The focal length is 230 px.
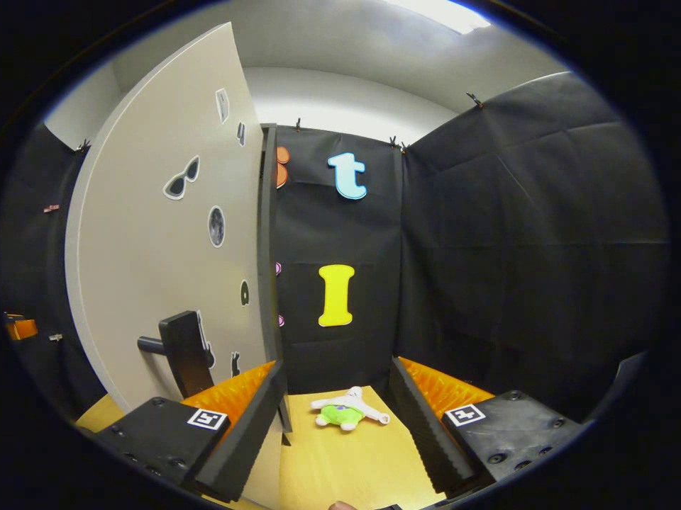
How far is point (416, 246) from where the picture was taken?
1.031 meters

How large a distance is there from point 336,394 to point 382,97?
6.222 ft

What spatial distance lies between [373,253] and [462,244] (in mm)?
417

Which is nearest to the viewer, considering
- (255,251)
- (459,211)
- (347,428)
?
(255,251)

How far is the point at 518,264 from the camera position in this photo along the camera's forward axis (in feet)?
1.746

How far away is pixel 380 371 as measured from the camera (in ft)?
3.507

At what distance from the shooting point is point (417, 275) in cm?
102.6

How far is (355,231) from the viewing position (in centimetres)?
101.6

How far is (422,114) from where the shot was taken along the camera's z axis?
4.220 feet

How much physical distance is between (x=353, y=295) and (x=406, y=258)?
33.7 cm

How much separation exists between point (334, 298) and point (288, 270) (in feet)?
0.810

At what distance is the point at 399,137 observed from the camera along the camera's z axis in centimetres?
116.0

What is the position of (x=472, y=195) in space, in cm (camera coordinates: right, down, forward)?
(47.9, -24.6, 70.3)

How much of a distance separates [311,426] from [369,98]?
6.172 feet

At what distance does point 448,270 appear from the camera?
32.81 inches

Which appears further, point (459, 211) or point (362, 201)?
point (362, 201)

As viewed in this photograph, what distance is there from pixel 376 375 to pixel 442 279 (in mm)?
689

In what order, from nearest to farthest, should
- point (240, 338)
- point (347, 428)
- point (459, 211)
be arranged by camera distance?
point (240, 338), point (347, 428), point (459, 211)

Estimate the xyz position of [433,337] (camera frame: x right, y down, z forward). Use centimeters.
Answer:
(41.5, 41.2, 89.0)

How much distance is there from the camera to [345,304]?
3.280ft

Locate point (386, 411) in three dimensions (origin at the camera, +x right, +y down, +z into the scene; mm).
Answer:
(173, 631, 620)

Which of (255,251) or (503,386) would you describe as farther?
(503,386)
